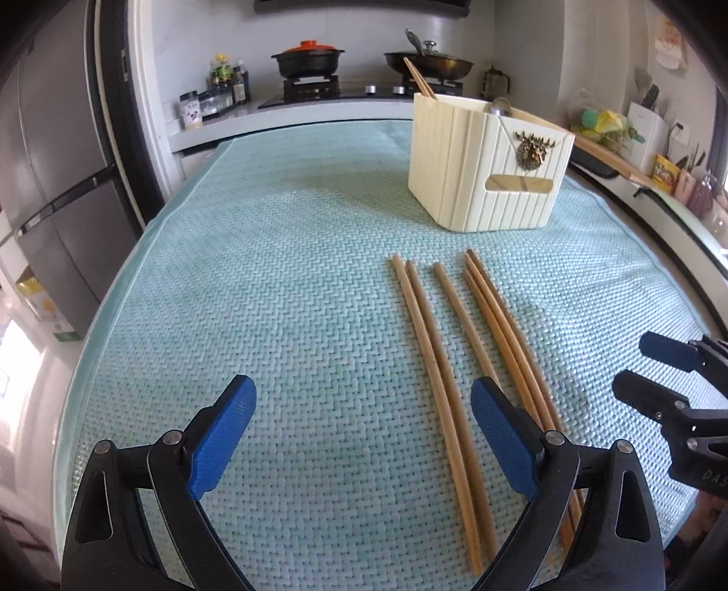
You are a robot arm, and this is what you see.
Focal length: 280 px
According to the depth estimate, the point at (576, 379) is 14.9 cm from the camera.
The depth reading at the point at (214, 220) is 29.7 cm.
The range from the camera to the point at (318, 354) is 17.6 cm.
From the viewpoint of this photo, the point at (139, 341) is 17.8 cm away.
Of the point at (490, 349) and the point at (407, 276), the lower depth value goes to the point at (490, 349).
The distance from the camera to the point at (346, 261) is 23.7 cm.
